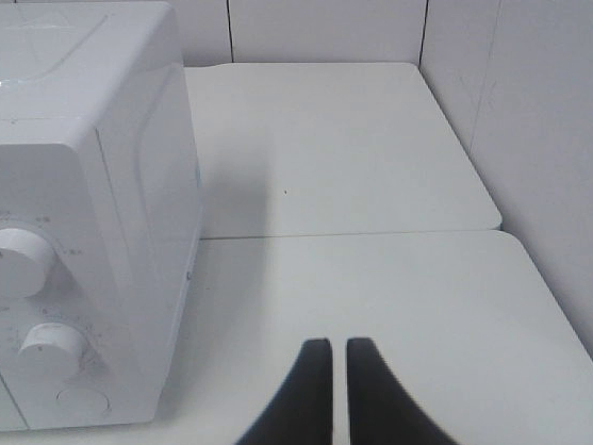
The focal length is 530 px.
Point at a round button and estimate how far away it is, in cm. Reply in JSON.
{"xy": [25, 258], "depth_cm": 28.7}
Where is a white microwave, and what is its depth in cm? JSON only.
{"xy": [97, 194], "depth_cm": 29.9}
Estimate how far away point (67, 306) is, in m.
0.33
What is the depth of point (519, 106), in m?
0.63
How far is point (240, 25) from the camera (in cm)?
99.1
